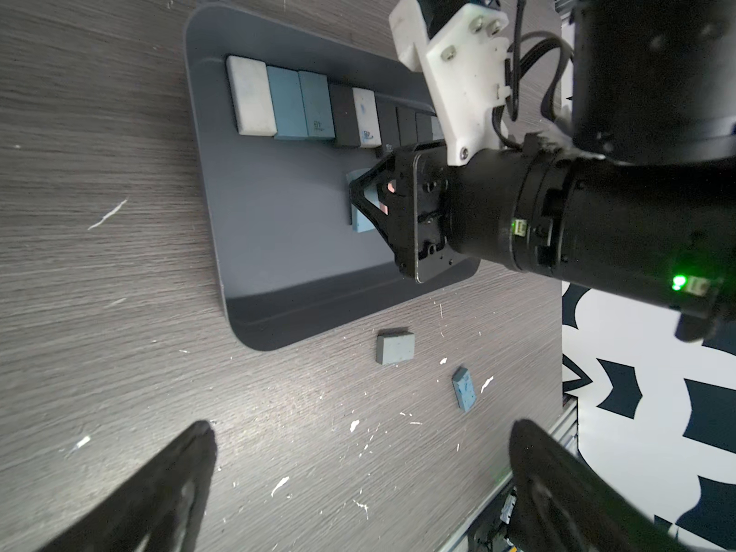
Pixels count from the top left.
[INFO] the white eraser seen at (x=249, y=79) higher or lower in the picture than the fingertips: Higher.
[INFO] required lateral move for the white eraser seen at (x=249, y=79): Left.
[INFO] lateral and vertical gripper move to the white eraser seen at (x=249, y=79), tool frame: Left 0.071 m; up 0.099 m.
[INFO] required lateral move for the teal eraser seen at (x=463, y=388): Right.
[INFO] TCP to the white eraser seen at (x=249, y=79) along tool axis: 0.171 m.
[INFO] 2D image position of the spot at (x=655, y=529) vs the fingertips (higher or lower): Lower.
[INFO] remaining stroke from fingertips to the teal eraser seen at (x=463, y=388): 0.214 m.
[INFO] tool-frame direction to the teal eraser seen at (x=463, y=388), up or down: Down.
